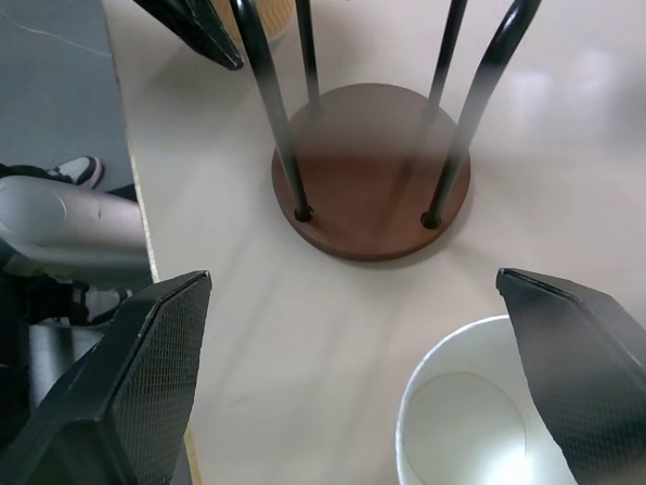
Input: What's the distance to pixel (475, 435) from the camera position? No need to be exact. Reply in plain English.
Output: Roughly 19 centimetres.
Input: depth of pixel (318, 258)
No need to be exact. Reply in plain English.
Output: The camera is 22 centimetres from pixel (318, 258).
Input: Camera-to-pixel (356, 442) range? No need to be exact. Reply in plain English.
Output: I'd estimate 19 centimetres.
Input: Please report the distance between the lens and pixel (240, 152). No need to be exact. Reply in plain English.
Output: Maybe 24 centimetres.
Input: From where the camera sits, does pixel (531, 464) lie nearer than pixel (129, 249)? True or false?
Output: true
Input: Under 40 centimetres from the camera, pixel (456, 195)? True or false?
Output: true
